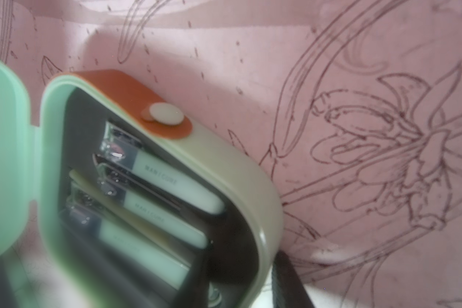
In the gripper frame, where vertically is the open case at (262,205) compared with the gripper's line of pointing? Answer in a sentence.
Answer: Moving 31 mm up aligns it.
